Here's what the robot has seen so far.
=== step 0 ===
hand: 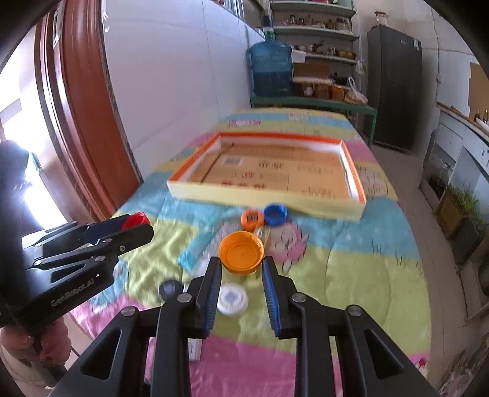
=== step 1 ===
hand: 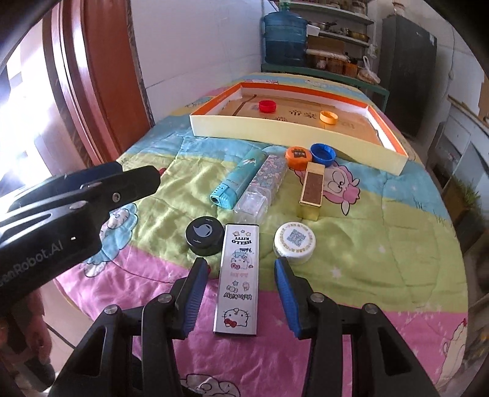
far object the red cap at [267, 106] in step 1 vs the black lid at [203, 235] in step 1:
the red cap
